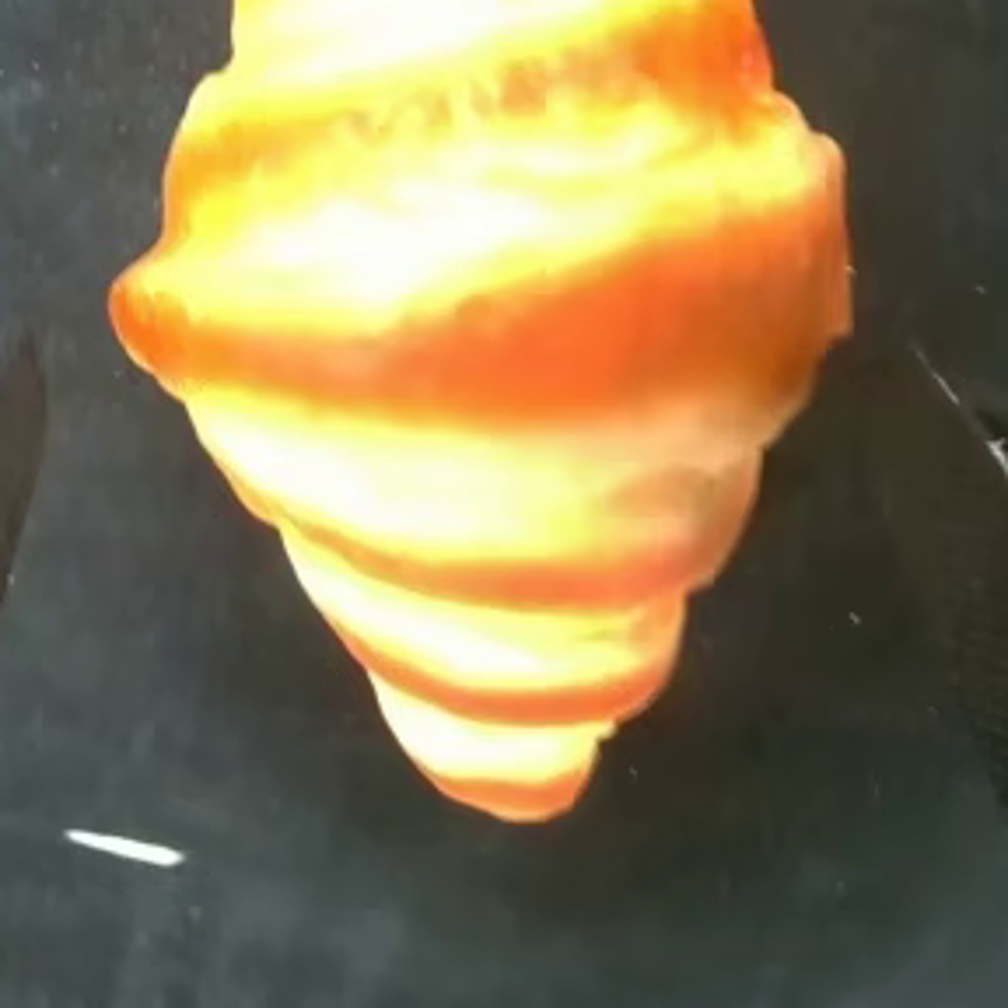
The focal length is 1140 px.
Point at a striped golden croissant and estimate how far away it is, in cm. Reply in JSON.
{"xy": [484, 302], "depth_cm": 10.9}
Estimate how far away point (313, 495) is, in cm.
12.5
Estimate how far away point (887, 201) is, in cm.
15.0
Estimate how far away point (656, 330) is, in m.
0.11
